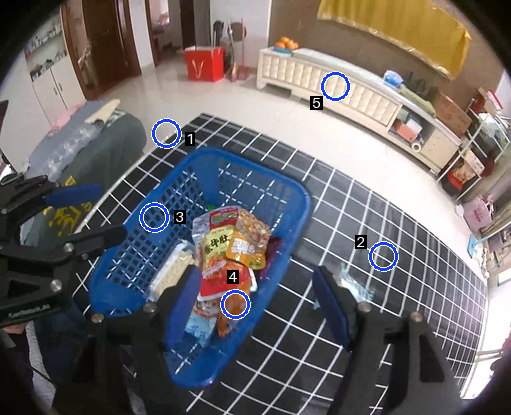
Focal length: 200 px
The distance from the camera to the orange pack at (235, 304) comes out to 19.5 cm.
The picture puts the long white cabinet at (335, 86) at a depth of 106.2 cm.
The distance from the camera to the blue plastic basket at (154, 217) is 21.6 cm.
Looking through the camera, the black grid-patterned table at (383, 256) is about 31.0 cm away.
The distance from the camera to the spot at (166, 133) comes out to 108.8 cm.
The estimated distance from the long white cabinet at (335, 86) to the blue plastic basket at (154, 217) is 141.5 cm.
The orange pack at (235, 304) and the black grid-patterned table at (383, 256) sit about 28.9 cm from each other.
